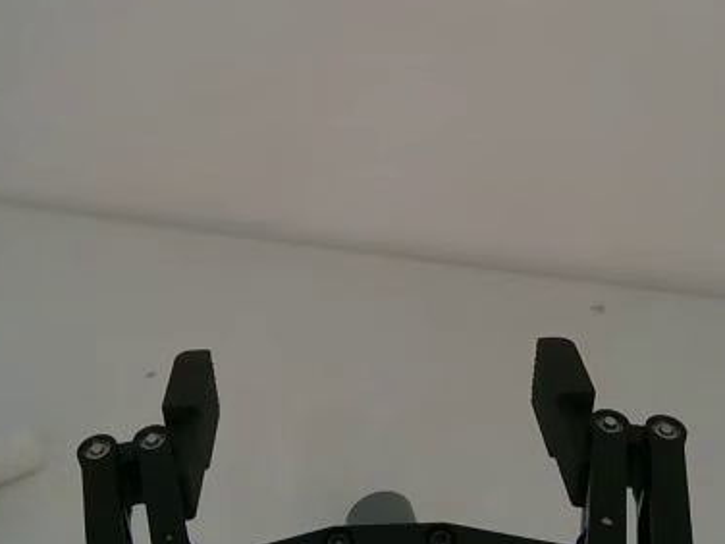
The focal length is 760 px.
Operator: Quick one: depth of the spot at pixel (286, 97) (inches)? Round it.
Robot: 20
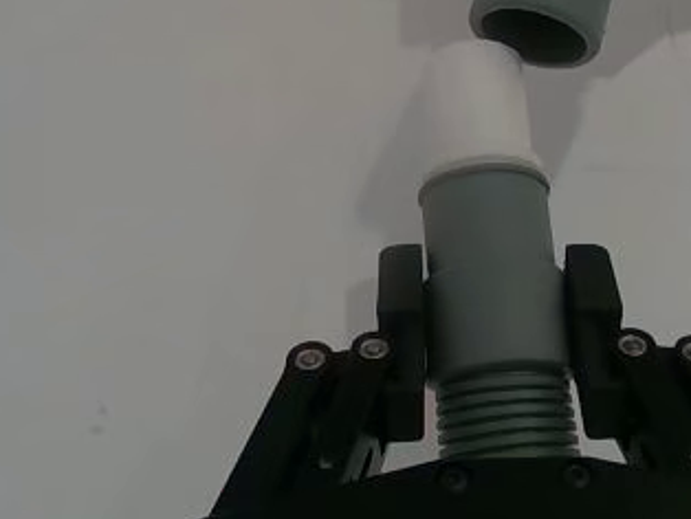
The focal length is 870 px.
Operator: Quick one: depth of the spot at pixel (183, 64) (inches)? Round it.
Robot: 12
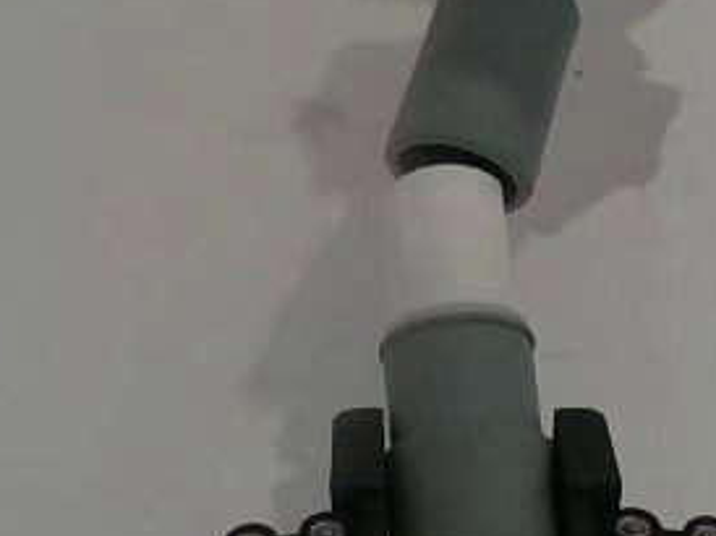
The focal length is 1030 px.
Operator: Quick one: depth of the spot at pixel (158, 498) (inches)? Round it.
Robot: 10
